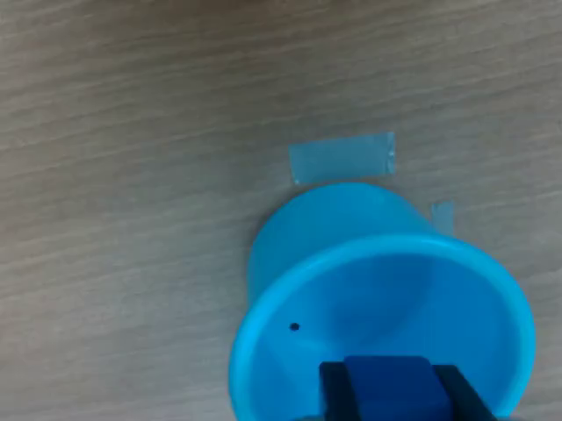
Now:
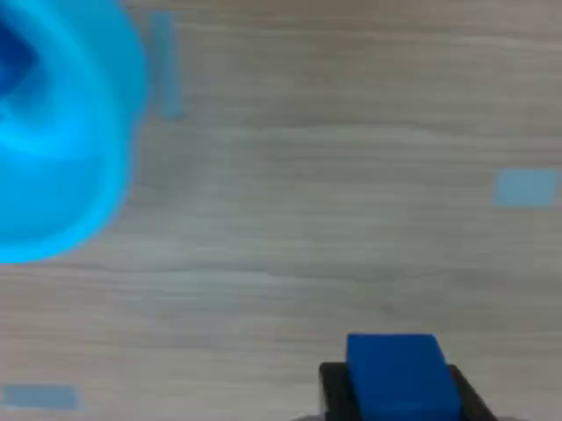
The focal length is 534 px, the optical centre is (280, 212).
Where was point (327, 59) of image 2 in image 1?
out of view
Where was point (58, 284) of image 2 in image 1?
out of view
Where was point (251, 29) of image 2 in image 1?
[515, 200]
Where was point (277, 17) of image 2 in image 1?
[538, 185]
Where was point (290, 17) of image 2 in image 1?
[550, 183]
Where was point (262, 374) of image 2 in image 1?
out of view
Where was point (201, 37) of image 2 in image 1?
[471, 216]
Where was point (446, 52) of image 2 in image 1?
out of view
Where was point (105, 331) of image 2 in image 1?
out of view
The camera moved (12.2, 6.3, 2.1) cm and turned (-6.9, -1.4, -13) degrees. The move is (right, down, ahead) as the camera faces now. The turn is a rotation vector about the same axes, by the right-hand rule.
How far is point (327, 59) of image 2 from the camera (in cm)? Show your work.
In image 1: out of view, so can't triangulate
Depth ~ 21.9 cm
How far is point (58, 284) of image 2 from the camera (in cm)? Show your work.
In image 1: out of view, so can't triangulate
Depth ~ 28.1 cm
